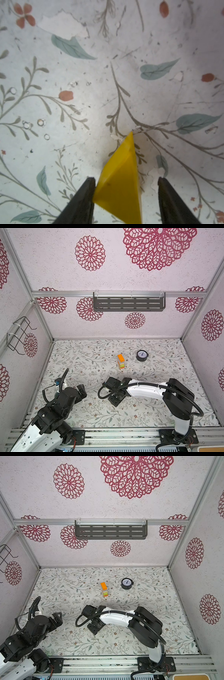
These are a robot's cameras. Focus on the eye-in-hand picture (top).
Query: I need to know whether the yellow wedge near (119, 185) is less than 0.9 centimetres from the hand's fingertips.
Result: No.
